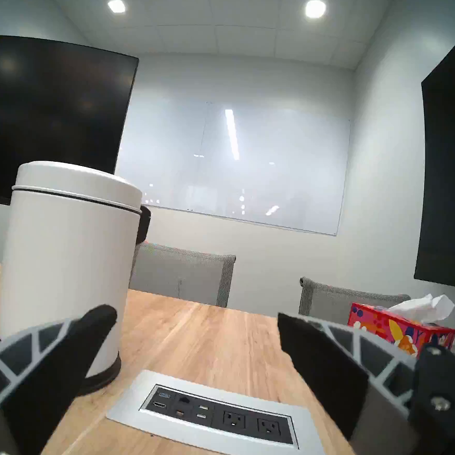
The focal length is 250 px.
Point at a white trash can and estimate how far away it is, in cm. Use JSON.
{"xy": [74, 216], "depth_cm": 26.4}
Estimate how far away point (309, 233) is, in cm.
241.8
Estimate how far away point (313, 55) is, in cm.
231.8
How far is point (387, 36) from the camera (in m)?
1.496
